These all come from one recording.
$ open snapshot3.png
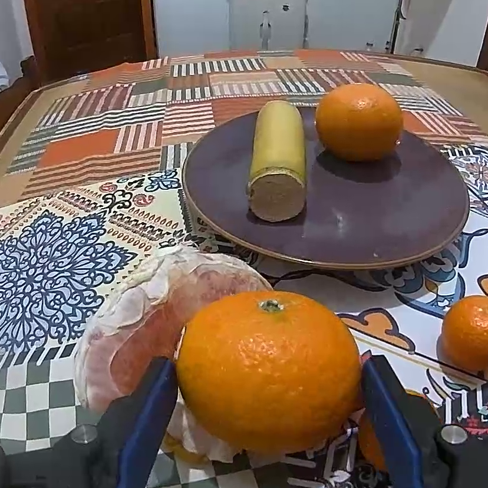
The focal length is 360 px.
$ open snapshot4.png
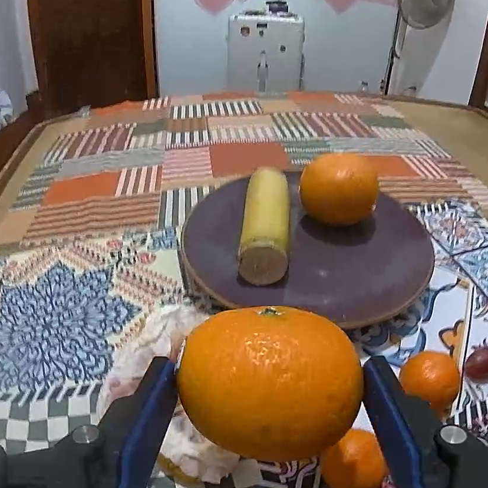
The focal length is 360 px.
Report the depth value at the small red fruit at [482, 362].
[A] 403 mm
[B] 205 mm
[B]
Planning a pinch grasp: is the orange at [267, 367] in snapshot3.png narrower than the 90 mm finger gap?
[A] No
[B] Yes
[B]
